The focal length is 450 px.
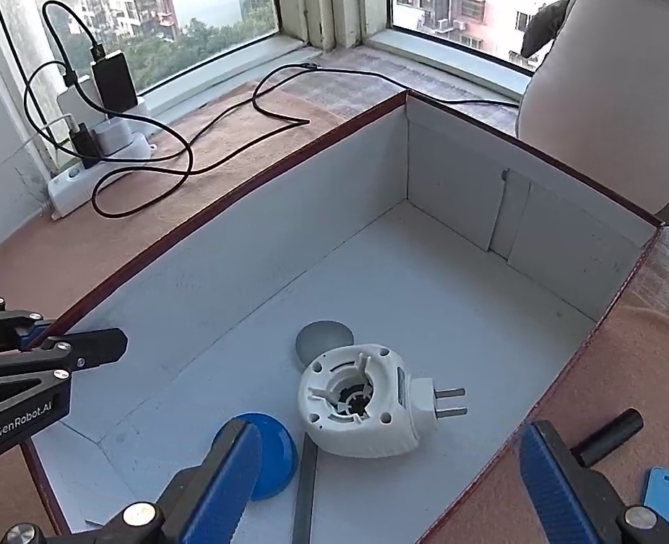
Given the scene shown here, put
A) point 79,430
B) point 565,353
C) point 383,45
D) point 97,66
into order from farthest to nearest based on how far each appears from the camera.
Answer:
1. point 383,45
2. point 97,66
3. point 565,353
4. point 79,430

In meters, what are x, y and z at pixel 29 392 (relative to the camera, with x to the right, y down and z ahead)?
(-0.123, 0.044, 0.142)

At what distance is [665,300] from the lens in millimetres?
278

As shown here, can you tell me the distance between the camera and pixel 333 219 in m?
0.316

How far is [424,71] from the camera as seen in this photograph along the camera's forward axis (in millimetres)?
531

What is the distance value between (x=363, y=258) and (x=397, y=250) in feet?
0.086

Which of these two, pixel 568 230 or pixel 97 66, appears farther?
pixel 97 66

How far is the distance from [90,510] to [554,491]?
20.0cm

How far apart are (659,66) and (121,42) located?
0.568m

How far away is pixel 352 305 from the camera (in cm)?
30.4

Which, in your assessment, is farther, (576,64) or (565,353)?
(576,64)

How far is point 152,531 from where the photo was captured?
68 mm

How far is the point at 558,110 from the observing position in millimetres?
317

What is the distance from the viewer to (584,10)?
26.6 cm

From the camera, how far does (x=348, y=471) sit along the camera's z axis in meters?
0.232

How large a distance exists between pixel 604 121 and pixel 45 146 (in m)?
0.562

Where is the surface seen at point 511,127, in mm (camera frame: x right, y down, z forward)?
(186, -161, 439)

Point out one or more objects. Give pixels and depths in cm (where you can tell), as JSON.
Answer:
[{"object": "glossy blue round disc", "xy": [270, 455]}, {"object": "box", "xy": [459, 256], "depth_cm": 32.3}, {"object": "black cylinder", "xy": [611, 435], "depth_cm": 20.9}, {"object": "fuzzy salmon cloth", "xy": [640, 386], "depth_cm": 23.7}, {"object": "grey spoon", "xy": [306, 502], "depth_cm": 22.1}]
